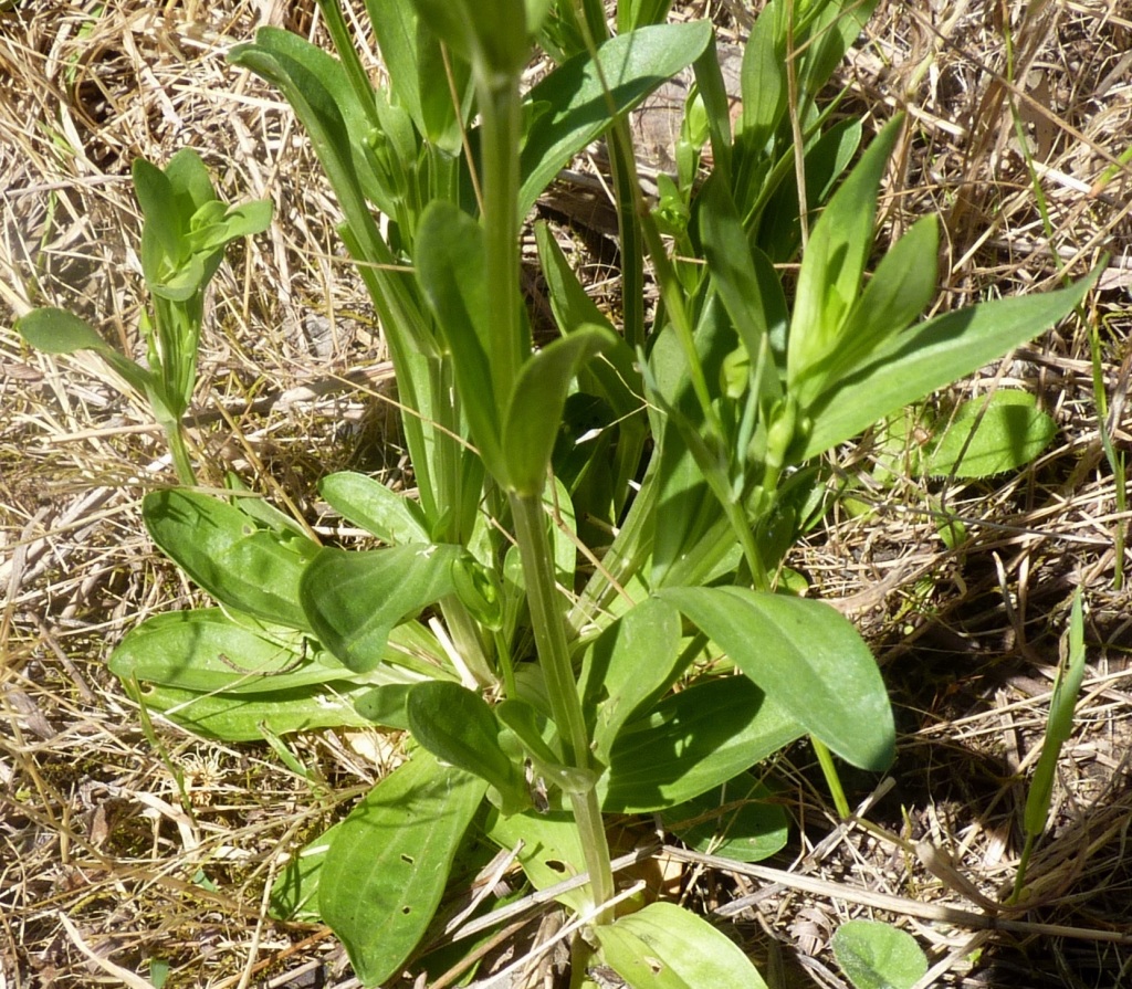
Input: Which lies at a shorter distance from the camera: the oval green leaf at column 219, row 655 or the green stem at column 562, row 685?
Output: The green stem
Input: Width across the leaf with hole at column 395, row 861, please. Use centimeters.
Output: 2 centimetres
Input: So which is further, the leaf pair at column 469, row 343 or the leaf with hole at column 395, row 861?
Output: The leaf with hole
